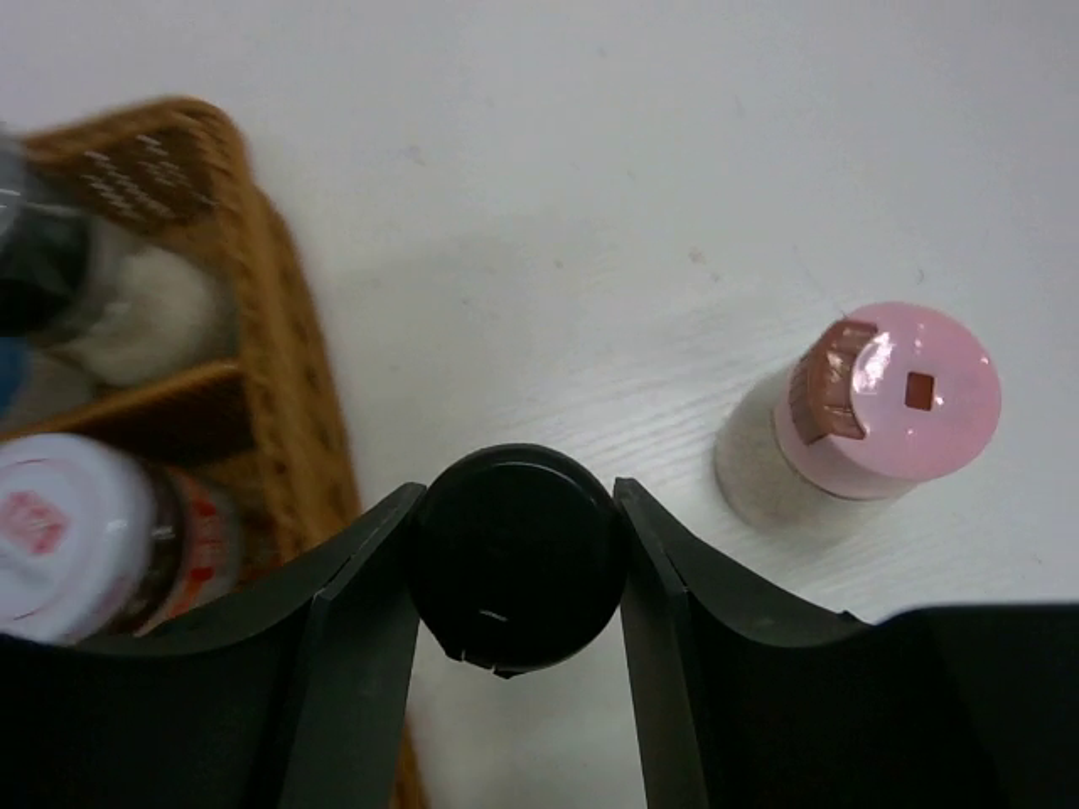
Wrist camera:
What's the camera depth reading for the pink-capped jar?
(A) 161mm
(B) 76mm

(A)

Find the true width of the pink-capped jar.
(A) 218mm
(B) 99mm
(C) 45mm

(C)

